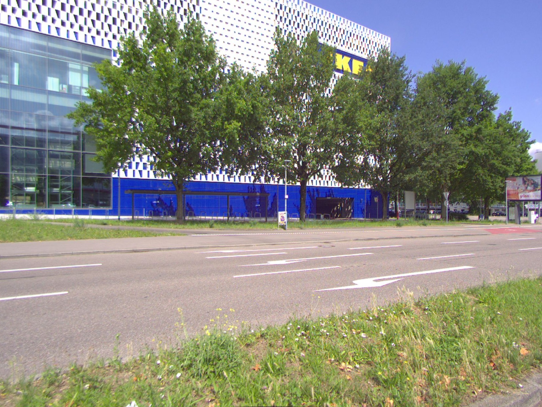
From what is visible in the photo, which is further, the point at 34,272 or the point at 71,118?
the point at 71,118

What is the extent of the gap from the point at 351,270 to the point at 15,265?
9.25 m

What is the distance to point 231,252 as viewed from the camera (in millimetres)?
11742

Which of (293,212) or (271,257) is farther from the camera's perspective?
(293,212)

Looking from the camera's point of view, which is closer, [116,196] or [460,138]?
[116,196]

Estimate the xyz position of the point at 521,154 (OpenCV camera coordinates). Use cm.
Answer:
(3455, -645, 4586)

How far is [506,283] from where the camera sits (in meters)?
5.49

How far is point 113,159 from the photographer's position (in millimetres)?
20426

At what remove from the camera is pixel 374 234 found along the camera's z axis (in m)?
19.5

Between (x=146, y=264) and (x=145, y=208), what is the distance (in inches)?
1086

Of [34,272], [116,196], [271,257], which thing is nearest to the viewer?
[34,272]

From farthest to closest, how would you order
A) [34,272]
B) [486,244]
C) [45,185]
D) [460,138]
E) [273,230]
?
[460,138]
[45,185]
[273,230]
[486,244]
[34,272]

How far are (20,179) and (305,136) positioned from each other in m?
25.0

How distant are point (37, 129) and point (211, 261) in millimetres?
29210

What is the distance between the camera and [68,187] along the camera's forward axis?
31.3 meters

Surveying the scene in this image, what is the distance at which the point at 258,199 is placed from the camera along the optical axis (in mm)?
42379

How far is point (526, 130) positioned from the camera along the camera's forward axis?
1827 inches

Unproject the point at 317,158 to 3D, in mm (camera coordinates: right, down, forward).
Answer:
(4076, -3752, 29107)

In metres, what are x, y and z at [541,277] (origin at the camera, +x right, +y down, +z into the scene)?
(5.02, 1.32, 6.16)

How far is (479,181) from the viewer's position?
40.8 meters

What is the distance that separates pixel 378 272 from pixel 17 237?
14.7 metres

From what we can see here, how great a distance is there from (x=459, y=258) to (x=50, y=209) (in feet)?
108

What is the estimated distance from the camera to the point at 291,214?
45123 mm
